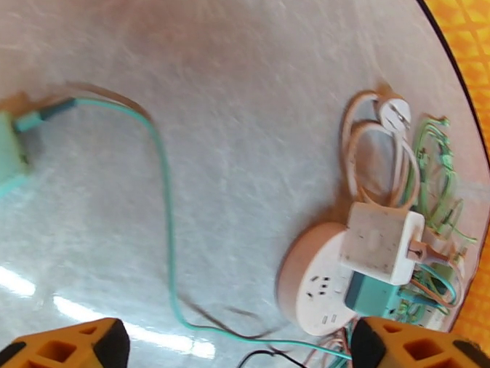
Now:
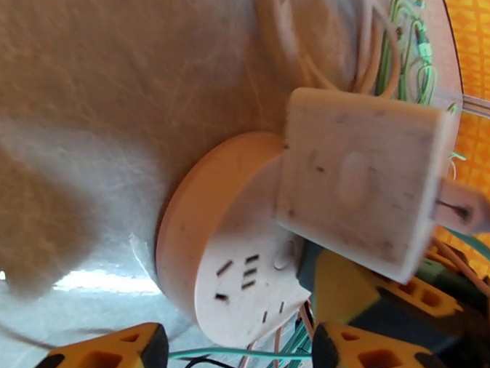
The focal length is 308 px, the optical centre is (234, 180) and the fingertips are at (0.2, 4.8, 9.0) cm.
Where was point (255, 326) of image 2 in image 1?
[320, 323]
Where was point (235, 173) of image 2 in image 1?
[322, 238]
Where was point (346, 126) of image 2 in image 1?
[372, 219]
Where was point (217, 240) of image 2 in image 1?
[313, 265]
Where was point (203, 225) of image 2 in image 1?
[307, 256]
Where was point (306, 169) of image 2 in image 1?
[355, 237]
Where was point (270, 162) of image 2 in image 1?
[340, 234]
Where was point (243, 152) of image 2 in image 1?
[326, 230]
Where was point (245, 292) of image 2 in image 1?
[320, 297]
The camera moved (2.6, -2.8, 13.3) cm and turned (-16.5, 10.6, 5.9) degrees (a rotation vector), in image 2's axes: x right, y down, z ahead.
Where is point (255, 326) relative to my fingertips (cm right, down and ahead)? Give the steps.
Match in image 1: (320, 323)
Lens distortion: too large to triangulate
Depth by eye ≈ 13.7 cm
Right of the camera ≈ 1.0 cm
Down from the camera ≈ 7.1 cm
From the fingertips = (right, down, depth) - fingertips = (1.0, 7.1, 13.7) - (0.2, 4.8, 9.0) = (0.8, 2.3, 4.7) cm
Between the fingers? no
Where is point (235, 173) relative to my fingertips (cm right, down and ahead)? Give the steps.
Match in image 1: (322, 238)
Lens distortion: small, but the parallax is too slight for a reliable depth
Depth by eye ≈ 10.9 cm
Right of the camera = (x - centre x) × depth / focal length = (235 - 234) × 10.9 / 308 = 0.0 cm
Down from the camera = (y - centre y) × depth / focal length = (173 - 180) × 10.9 / 308 = -0.2 cm
From the fingertips = (right, down, depth) - fingertips = (0.0, -0.2, 10.9) - (0.2, 4.8, 9.0) = (-0.2, -5.0, 1.9) cm
Between the fingers? no
